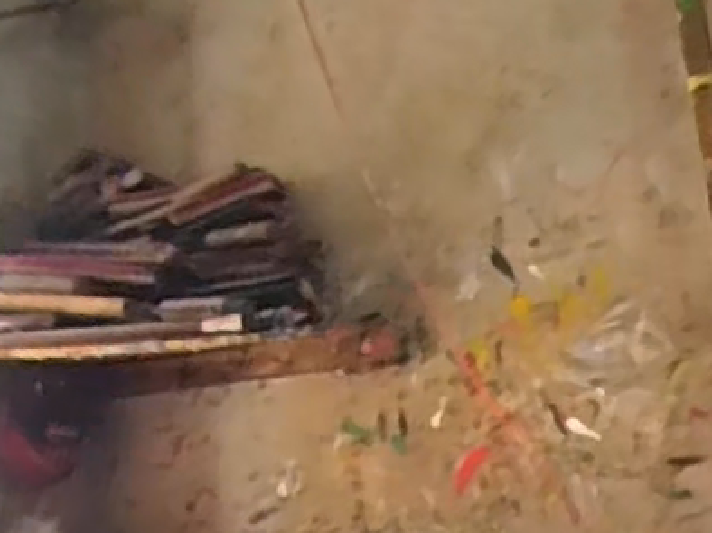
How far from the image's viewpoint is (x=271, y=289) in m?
1.304

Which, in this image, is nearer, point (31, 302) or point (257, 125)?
point (31, 302)

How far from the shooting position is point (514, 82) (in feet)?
4.719

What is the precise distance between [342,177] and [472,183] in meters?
0.179

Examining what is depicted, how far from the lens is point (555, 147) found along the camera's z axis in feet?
4.566

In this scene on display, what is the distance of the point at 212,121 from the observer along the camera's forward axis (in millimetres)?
1599

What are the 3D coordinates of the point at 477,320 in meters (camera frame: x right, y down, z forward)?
(0.153, 0.068, 1.372)

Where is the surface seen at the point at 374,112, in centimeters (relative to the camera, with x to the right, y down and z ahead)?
(2.6, -21.1, 148.8)

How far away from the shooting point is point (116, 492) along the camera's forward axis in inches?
65.51

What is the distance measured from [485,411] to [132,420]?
604 mm

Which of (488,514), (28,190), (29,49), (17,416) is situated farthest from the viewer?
(29,49)

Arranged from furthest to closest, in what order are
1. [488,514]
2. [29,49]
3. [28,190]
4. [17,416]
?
[29,49], [28,190], [17,416], [488,514]

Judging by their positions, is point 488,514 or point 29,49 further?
point 29,49

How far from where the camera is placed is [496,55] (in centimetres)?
144.7

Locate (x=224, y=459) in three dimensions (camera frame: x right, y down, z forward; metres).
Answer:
(-0.183, 0.270, 1.524)

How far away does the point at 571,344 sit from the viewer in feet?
4.259

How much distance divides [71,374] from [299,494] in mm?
383

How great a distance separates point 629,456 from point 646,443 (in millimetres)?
25

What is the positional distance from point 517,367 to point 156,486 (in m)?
0.616

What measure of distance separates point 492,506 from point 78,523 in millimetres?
646

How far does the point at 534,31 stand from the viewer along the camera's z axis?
142.2cm

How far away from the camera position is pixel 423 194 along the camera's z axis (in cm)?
145.0

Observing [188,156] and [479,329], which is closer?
[479,329]
